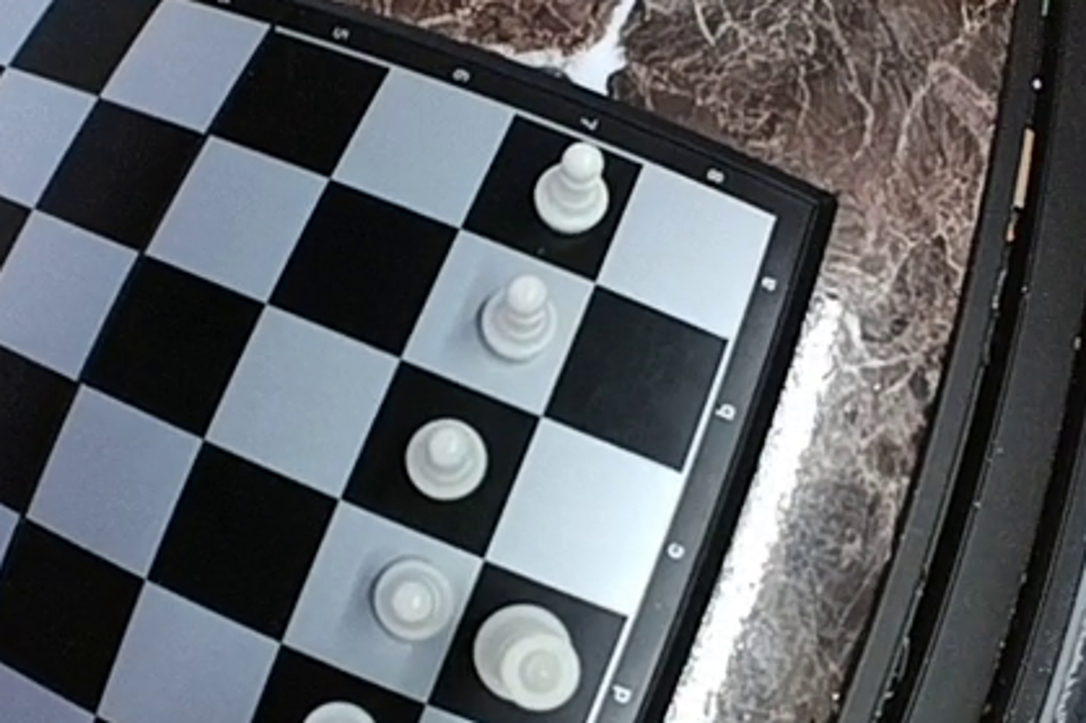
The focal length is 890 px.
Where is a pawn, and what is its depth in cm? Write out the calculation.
Pixel: (568, 195)
Endpoints: (552, 168), (603, 215)
Apparent size = √((603 - 552)² + (215 - 168)²) = 69 px
Real size ≈ 1.5 cm
Depth = focal length · real size / apparent size = 890 · 1.5 / 69 = 19.3 cm
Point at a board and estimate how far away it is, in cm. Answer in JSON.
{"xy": [125, 237], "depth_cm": 18.0}
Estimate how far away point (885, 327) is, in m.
0.213
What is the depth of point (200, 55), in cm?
19.0
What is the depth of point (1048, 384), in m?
0.215
